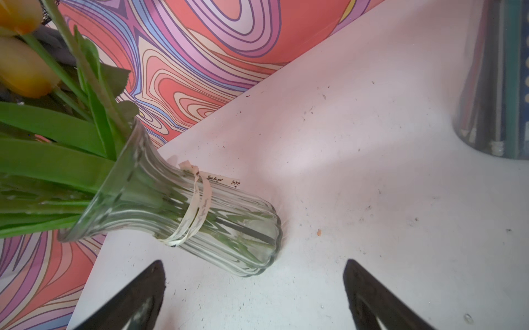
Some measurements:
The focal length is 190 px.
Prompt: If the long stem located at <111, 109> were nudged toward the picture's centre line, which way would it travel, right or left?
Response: Right.

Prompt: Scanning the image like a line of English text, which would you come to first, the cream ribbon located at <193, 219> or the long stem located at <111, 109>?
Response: The long stem.

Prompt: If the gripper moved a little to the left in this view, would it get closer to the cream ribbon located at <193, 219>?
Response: Yes.

